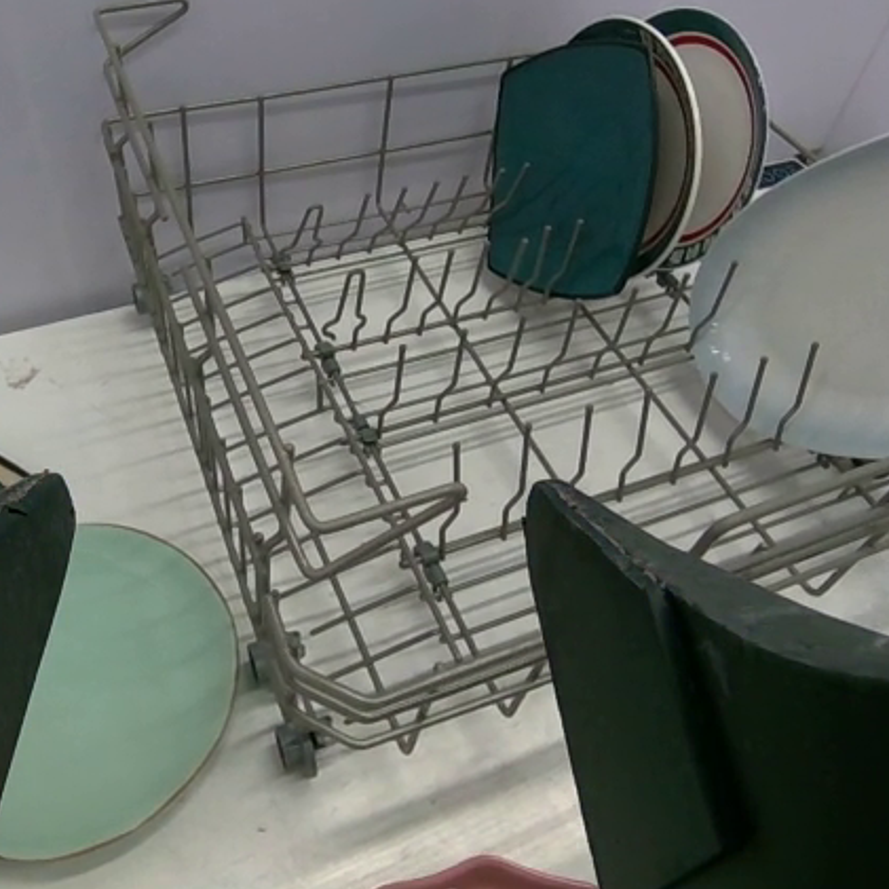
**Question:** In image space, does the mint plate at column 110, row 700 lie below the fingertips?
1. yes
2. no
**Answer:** 1

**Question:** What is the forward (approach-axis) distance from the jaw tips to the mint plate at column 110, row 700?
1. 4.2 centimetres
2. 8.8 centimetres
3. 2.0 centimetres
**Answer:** 2

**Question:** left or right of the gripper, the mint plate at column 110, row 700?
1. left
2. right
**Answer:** 1

